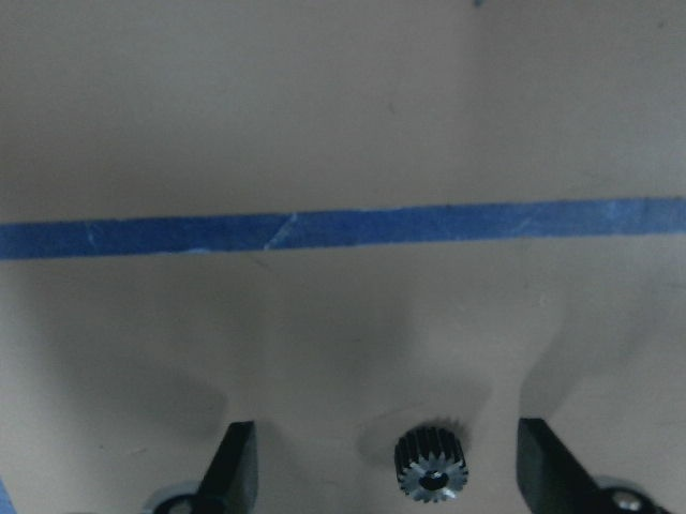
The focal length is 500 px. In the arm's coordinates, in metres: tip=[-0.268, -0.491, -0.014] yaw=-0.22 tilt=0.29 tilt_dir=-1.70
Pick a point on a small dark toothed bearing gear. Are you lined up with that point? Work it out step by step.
Small dark toothed bearing gear: at (432, 471)
Spot straight below the gripper: (384, 437)
Gap right in the image ≈ 0.015 m
Gap up in the image ≈ -0.006 m
Image right, in the arm's axes = (cos(yaw), sin(yaw)) = (cos(-0.22), sin(-0.22)) = (0.976, -0.218)
Image up, in the arm's axes = (-sin(yaw), cos(yaw)) = (0.218, 0.976)
Move = gap right * image right + gap up * image up = 0.015 * (0.976, -0.218) + (-0.006) * (0.218, 0.976) = (0.013, -0.009) m
Goal = tip + move = (-0.268, -0.491) + (0.013, -0.009) = (-0.255, -0.500) m
Distance to move = sqrt(0.013^2 + (-0.009)^2) = 0.016 m
Lined up (within 0.02 m)? 0.016 < 0.02, so yes
